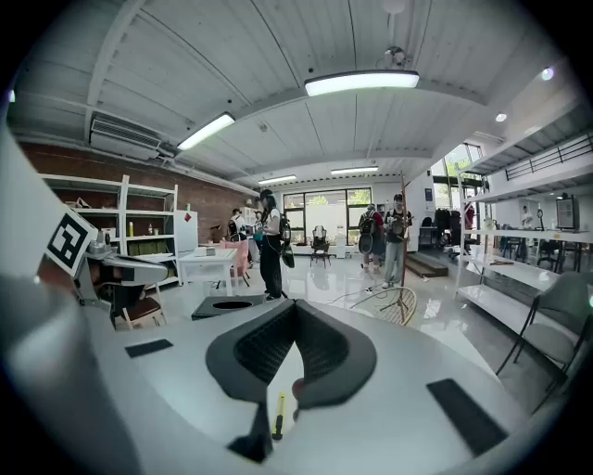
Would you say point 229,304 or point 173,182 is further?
point 173,182

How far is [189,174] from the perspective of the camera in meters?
2.877

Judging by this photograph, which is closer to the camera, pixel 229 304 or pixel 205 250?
pixel 229 304

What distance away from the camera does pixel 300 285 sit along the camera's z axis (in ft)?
9.042

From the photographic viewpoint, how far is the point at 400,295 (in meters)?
1.387

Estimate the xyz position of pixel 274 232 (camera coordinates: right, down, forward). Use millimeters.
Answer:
(-312, -36, 1840)

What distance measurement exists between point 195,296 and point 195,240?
4.199ft

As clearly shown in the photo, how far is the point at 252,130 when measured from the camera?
2.175 metres

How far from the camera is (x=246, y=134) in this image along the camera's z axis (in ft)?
7.417

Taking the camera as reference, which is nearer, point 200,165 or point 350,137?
point 350,137

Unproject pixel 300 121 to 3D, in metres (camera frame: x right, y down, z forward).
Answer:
(0.041, -1.952, 2.043)

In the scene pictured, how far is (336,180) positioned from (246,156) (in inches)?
123.38

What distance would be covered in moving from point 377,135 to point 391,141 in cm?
41.6

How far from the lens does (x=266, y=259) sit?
1863mm

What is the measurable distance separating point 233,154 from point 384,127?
3.294m

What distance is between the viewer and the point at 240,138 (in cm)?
237.9

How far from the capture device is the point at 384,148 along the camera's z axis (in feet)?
8.866

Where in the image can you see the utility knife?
[279, 415]
